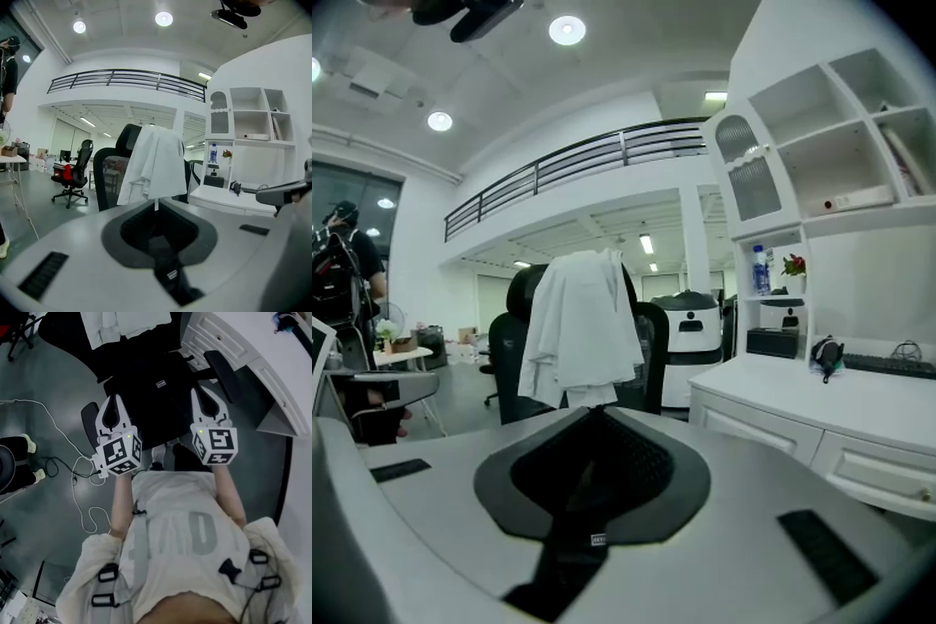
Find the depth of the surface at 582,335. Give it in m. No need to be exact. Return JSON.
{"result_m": 0.4}
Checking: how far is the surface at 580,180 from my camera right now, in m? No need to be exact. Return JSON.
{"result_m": 2.1}
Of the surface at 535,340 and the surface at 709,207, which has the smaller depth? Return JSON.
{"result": "surface at 535,340"}
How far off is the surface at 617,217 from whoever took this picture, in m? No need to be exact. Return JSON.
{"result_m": 3.0}
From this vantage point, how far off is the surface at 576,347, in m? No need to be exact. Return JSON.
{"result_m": 0.4}
